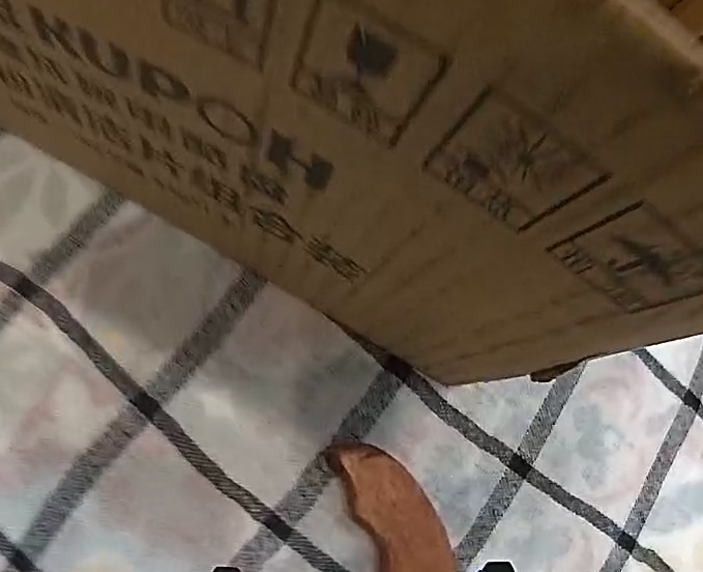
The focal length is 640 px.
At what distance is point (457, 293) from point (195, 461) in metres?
0.094

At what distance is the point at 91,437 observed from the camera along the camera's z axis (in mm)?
166

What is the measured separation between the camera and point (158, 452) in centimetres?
16.9

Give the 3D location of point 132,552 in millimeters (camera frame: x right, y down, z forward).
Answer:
(-62, 72, 160)

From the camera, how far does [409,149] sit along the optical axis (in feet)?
0.282

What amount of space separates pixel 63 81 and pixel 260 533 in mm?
129

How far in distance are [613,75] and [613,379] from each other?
17.6 centimetres

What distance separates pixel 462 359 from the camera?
155 millimetres

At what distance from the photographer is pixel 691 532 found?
0.202 metres

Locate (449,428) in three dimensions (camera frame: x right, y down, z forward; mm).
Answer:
(30, 43, 190)

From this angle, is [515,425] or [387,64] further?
[515,425]

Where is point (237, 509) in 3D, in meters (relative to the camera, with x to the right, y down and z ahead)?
(-0.032, 0.062, 0.170)

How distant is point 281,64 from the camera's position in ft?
0.271

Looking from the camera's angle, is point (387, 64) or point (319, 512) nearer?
point (387, 64)

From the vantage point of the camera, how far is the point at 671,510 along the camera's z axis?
202 mm

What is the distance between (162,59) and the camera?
95 mm

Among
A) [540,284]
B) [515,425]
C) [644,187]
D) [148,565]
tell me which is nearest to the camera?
[644,187]

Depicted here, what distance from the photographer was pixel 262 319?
186mm

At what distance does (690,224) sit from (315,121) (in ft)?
0.173

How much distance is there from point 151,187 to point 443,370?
0.306ft

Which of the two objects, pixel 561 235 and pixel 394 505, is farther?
pixel 394 505

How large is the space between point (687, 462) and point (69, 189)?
23.4cm

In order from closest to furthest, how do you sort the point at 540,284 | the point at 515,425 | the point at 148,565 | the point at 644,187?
the point at 644,187, the point at 540,284, the point at 148,565, the point at 515,425
